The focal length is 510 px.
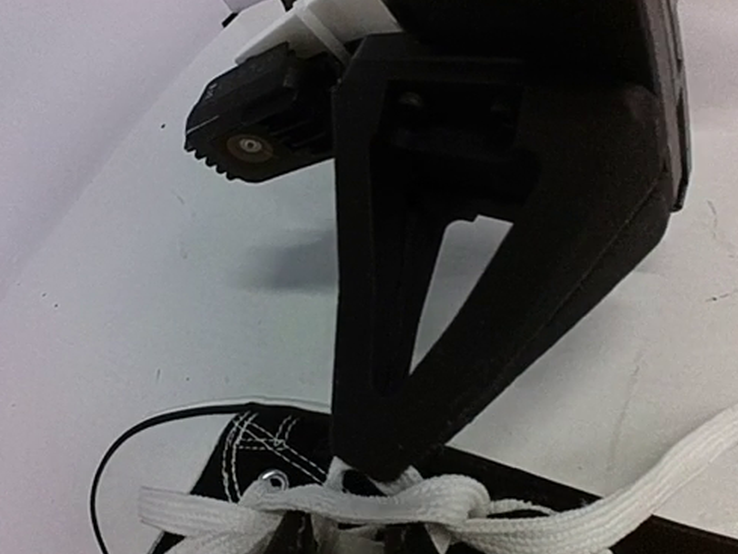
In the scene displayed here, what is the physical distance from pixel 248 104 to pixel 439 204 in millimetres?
65

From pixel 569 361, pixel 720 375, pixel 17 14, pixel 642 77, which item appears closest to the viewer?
pixel 642 77

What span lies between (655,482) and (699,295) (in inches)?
2.49

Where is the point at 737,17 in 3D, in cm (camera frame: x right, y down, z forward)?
(18.7, -12.8, 19.0)

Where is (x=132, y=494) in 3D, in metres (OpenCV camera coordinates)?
(-0.075, 0.070, 0.142)

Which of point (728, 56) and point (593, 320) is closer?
point (593, 320)

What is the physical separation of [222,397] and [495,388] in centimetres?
15.1

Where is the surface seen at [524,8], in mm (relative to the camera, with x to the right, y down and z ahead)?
(24, -40, 68)

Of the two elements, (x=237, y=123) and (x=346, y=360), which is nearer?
(x=346, y=360)

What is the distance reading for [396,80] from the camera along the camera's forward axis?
0.093 m

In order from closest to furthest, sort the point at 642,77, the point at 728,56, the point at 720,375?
the point at 642,77, the point at 720,375, the point at 728,56

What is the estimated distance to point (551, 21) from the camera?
2.62 inches

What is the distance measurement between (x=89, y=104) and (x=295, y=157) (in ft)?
1.751

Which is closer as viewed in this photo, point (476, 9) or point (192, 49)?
point (476, 9)

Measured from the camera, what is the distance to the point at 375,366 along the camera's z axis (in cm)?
9.3

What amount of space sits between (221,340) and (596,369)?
0.163 metres

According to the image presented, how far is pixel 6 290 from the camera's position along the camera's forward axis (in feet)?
1.599

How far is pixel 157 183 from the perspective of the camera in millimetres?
388

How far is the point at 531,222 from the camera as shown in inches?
2.95

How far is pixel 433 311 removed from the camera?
18.2 cm

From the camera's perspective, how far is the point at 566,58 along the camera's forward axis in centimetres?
7.2

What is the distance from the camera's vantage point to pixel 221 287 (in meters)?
0.255
